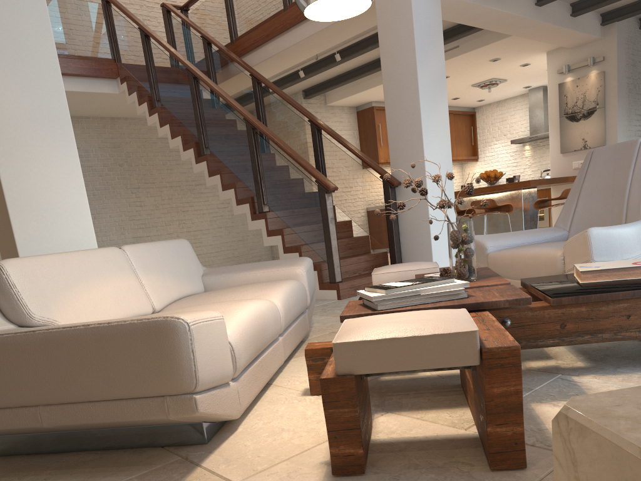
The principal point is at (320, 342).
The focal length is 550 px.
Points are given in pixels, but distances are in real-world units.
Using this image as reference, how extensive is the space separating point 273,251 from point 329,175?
16.8ft

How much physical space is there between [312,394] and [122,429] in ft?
2.63

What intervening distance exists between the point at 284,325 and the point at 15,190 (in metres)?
1.71

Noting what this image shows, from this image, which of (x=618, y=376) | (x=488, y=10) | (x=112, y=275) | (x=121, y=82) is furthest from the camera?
(x=121, y=82)

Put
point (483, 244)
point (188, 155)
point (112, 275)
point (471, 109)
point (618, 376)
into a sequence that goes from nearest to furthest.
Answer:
1. point (618, 376)
2. point (112, 275)
3. point (483, 244)
4. point (188, 155)
5. point (471, 109)

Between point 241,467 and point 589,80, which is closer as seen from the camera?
point 241,467

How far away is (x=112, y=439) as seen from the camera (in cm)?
206

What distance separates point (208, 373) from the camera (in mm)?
1775

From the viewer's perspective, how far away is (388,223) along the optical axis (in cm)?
573

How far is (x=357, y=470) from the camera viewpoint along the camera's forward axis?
1.60 m

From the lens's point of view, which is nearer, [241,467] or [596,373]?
[241,467]

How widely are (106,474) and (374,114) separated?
9699mm

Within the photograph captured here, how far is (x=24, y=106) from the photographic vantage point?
10.00ft

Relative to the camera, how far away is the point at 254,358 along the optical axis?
7.75 ft

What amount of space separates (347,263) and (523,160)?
26.1ft

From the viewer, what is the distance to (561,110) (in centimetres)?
823

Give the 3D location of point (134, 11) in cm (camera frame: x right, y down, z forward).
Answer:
(-310, -552, 912)

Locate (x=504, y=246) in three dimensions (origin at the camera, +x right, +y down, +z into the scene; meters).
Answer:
(1.23, -0.64, 3.65)

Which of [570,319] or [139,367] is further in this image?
[570,319]

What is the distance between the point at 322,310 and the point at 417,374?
230cm

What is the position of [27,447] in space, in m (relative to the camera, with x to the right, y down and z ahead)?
(-1.14, 0.41, 2.13)

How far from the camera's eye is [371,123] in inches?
404

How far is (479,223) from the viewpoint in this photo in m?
7.39
